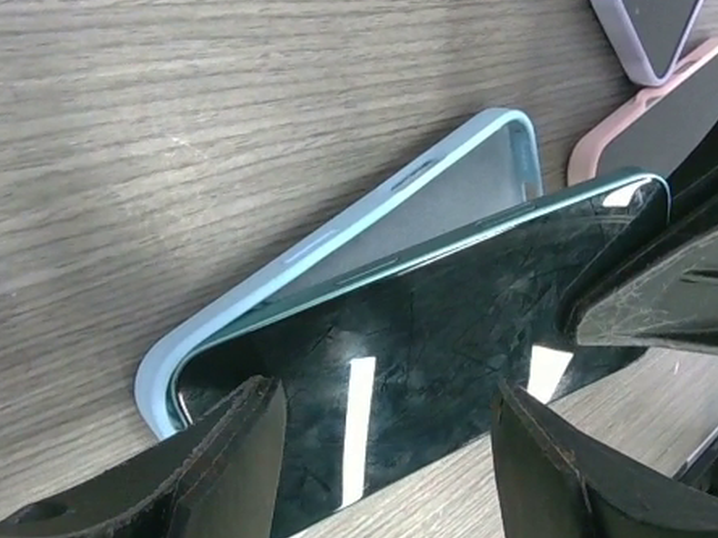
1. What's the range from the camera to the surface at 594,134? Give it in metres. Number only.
0.255
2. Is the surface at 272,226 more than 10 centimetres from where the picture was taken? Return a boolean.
True
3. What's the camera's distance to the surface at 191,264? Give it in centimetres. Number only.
15.7
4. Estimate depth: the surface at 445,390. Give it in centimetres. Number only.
17.9
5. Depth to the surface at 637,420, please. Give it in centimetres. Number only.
36.6
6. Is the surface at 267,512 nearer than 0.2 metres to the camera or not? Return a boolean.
True
